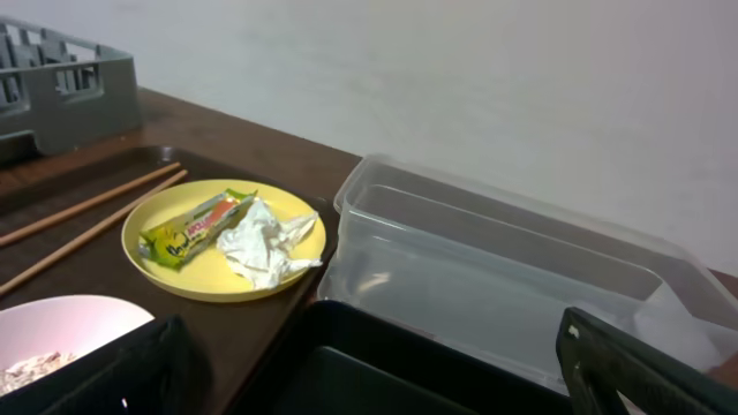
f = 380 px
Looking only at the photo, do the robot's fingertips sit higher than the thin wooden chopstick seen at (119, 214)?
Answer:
no
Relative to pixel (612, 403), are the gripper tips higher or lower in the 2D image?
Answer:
higher
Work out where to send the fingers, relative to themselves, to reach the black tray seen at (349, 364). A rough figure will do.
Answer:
left by 0.01 meters, down by 0.15 meters and forward by 0.13 meters
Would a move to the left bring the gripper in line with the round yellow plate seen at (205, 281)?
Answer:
yes
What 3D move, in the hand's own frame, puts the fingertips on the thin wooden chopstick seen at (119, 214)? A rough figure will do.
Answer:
left by 0.24 meters, down by 0.09 meters and forward by 0.26 meters
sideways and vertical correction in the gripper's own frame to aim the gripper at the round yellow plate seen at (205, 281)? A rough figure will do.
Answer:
left by 0.14 meters and down by 0.12 meters
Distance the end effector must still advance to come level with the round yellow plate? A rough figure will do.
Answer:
0.19 meters
